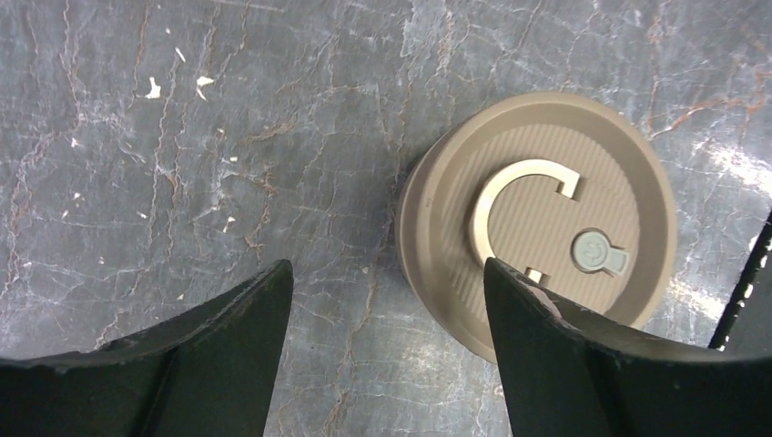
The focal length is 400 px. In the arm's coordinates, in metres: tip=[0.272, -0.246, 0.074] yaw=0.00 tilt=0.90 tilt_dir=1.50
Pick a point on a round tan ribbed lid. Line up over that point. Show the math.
Round tan ribbed lid: pixel (537, 188)
Spot straight below the gripper: (378, 255)
Offset right in the image ~ 0.062 m
Offset up in the image ~ 0.031 m
Image right, in the arm's axes = (cos(yaw), sin(yaw)) = (cos(0.00), sin(0.00)) = (1.000, 0.000)
Image up, in the arm's axes = (-sin(yaw), cos(yaw)) = (0.000, 1.000)
Move = offset right * image right + offset up * image up = 0.062 * (1.000, 0.000) + 0.031 * (0.000, 1.000) = (0.062, 0.031) m
Target = tip + move = (0.272, -0.246) + (0.062, 0.031) = (0.334, -0.215) m
Length of the move = sqrt(0.062**2 + 0.031**2) = 0.069 m
Already lined up (within 0.02 m)? 0.069 >= 0.02, so no
